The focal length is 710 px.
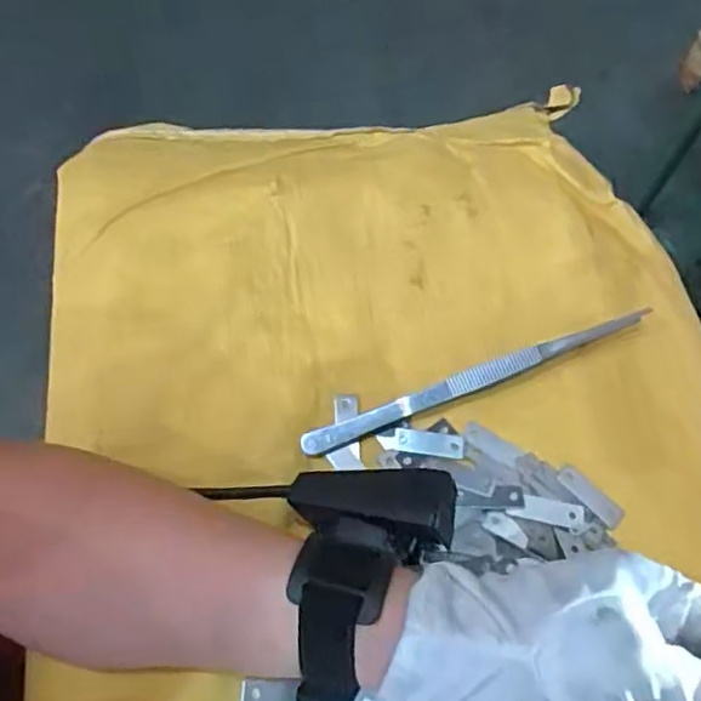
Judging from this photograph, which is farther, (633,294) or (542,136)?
(542,136)

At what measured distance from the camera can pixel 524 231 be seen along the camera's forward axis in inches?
15.58

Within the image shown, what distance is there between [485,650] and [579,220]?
9.80 inches

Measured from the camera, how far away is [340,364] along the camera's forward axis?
14.65 inches

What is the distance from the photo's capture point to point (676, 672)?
238mm

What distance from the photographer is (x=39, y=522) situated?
27.9cm

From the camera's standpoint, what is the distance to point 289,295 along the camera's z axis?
1.251 ft

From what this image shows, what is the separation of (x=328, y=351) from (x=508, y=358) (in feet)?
0.31

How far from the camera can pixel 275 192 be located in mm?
398

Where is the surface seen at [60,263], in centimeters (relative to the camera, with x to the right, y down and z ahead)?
(-16.4, -4.9, 39.9)

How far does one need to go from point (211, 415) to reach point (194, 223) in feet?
0.38

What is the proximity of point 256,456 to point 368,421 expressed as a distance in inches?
2.28

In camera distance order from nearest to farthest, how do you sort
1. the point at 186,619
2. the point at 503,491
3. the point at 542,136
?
the point at 186,619 < the point at 503,491 < the point at 542,136

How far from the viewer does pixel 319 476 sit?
32.1 cm

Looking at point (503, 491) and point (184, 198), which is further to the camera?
point (184, 198)

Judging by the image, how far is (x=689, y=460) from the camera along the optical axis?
1.166ft

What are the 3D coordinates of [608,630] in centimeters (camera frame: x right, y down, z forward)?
(8.6, 9.4, 23.7)

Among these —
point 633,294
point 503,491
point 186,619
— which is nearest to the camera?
point 186,619

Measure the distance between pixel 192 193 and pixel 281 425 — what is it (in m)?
0.15

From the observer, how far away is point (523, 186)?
1.324ft

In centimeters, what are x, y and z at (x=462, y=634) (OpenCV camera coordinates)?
(3.8, 9.7, 24.1)

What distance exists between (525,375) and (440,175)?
4.86 inches

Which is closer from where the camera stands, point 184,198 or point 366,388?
point 366,388
